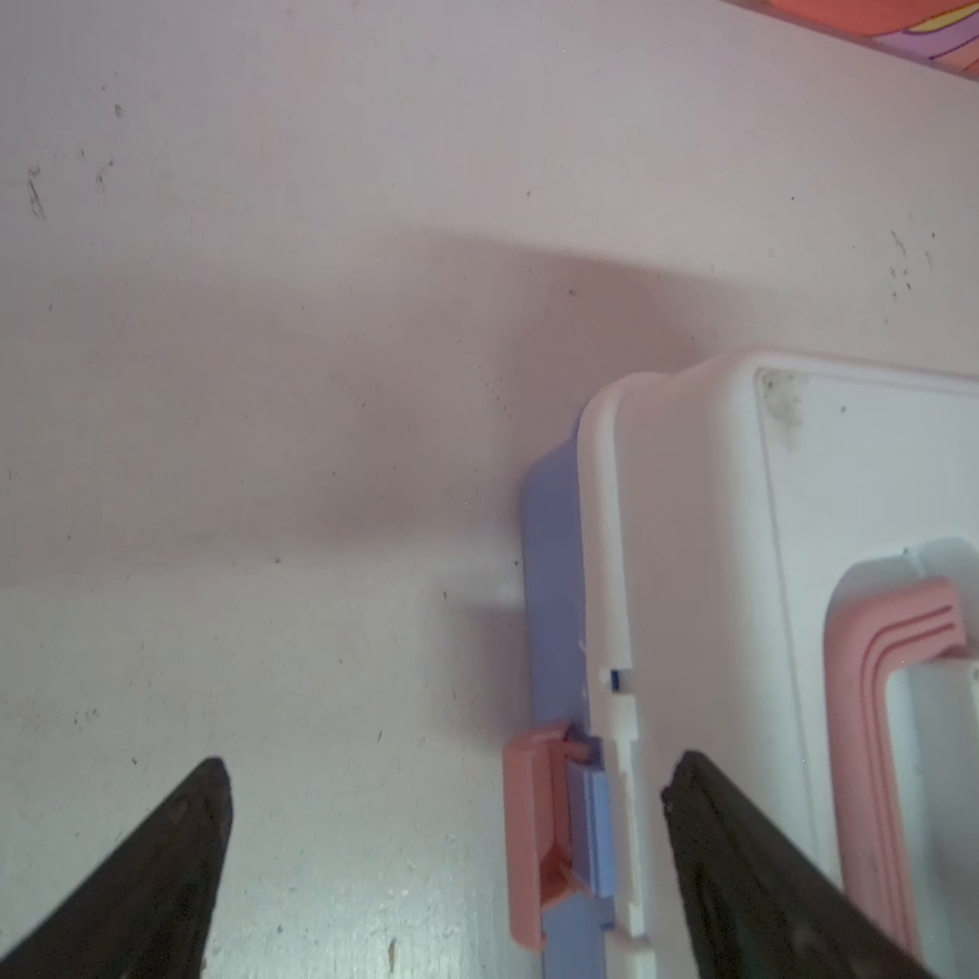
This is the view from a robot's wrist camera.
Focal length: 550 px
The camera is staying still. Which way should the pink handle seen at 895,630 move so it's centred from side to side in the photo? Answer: Left.
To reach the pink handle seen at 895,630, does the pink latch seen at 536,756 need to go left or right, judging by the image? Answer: Right.
